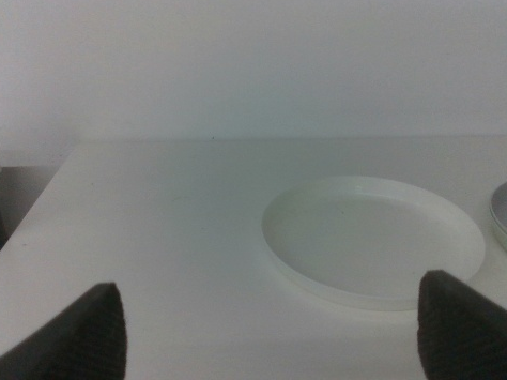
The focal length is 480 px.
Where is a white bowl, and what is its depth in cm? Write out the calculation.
Location: (372, 238)
Opposite edges: (261, 225), (481, 262)
Apparent span = sqrt((481 - 261)**2 + (262 - 225)**2) = 223 px
Physical span ~ 17.7 cm
Depth = focal length * physical span / apparent span = 480 * 17.7 / 223 = 38.1 cm
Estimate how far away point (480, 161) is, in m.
0.576
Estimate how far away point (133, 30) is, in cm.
57.0
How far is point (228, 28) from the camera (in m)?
0.571
